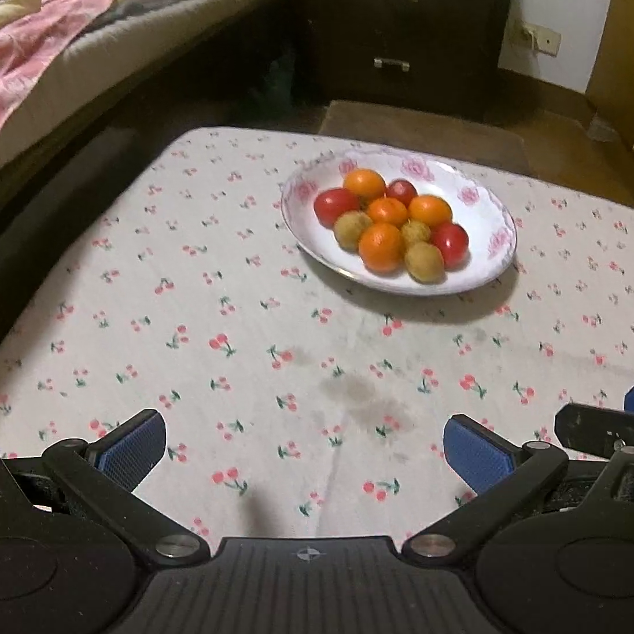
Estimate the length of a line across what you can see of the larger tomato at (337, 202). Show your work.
Real size: about 3.3 cm
Opposite edges: (317, 216), (352, 193)
Apparent size = sqrt((352 - 317)^2 + (216 - 193)^2) = 42 px
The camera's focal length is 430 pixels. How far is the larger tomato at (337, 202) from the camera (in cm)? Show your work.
Distance from the camera = focal length * real size / apparent size = 430 * 3.3 / 42 = 33.8 cm
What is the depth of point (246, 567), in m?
0.056
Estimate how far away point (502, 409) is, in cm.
24.6
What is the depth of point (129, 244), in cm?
32.7
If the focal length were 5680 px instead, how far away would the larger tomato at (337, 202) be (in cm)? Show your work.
Distance from the camera = focal length * real size / apparent size = 5680 * 3.3 / 42 = 446.3 cm
